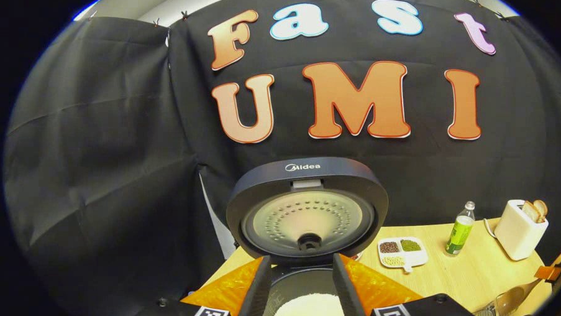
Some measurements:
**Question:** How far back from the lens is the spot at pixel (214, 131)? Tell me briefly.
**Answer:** That's 100.0 centimetres.

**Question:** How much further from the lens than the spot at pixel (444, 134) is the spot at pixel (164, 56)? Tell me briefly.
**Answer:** My estimate is 37.7 centimetres.

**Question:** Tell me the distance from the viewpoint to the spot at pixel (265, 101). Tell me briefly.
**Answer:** 78.2 centimetres from the camera.

